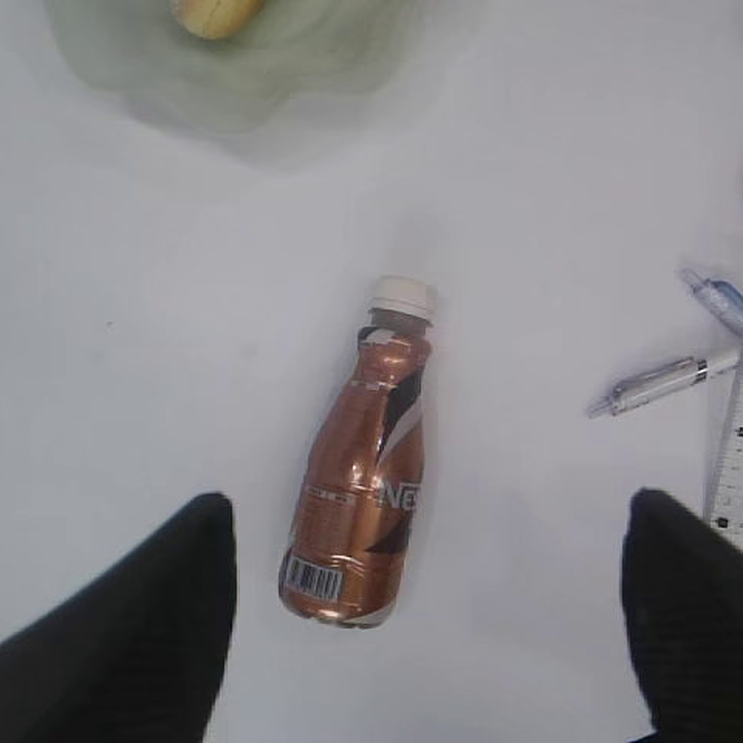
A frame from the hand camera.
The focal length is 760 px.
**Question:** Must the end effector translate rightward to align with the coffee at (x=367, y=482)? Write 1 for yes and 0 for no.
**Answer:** 0

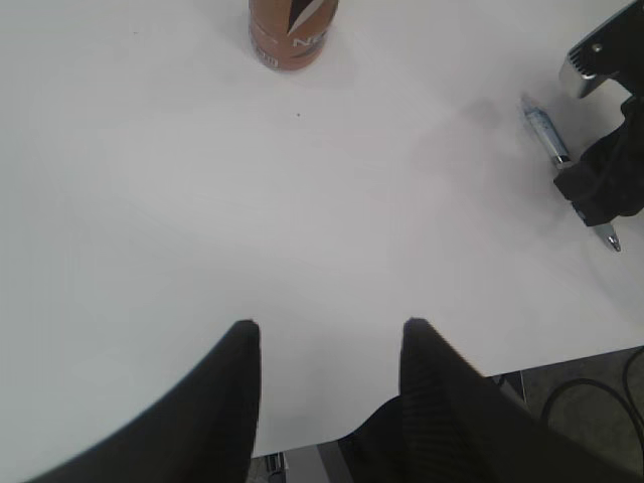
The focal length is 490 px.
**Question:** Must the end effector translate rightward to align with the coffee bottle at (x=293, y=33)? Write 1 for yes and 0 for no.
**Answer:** 0

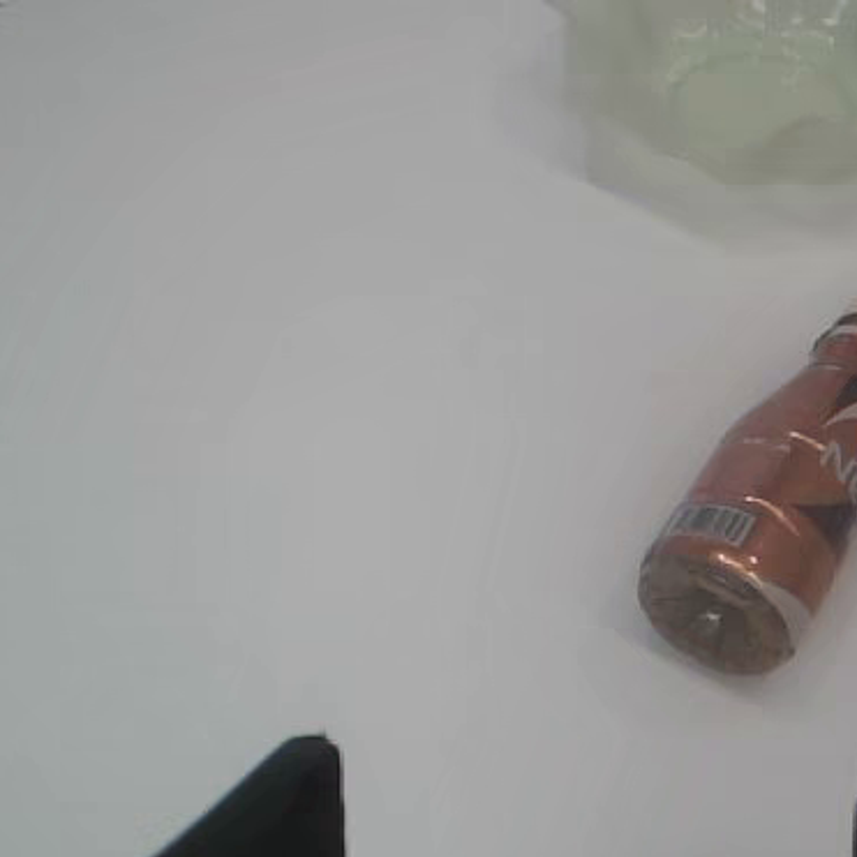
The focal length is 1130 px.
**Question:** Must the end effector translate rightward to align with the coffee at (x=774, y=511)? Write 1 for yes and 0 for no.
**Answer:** 1

